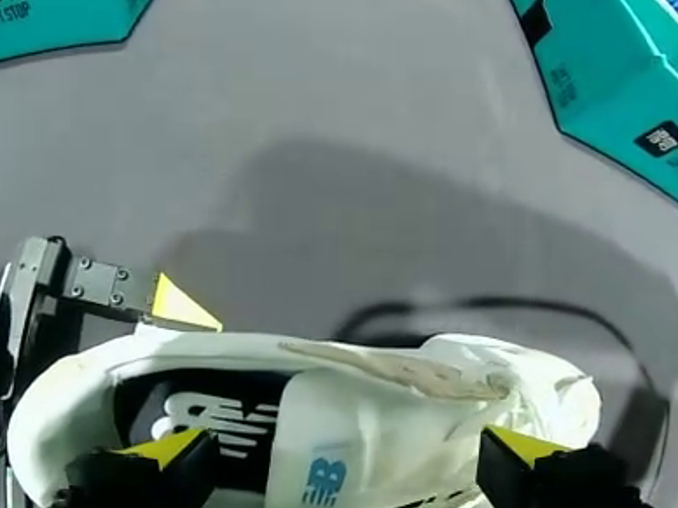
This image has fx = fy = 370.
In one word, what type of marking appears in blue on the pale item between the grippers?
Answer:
Logo
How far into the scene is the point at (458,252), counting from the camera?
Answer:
Somewhere near 238 mm.
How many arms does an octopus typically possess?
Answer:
An octopus typically possesses eight arms.
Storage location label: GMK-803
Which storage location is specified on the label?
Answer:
The specified storage location is GMK-803.
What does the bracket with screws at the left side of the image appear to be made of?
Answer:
Dark metal
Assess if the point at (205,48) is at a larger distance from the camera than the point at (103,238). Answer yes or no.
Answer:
Yes
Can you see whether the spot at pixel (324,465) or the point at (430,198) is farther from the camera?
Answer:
The point at (430,198), I'd say.
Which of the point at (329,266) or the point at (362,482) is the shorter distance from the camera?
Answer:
That's the point at (362,482).
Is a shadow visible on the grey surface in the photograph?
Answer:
Yes, a broad, dark shadow is cast across the grey surface.
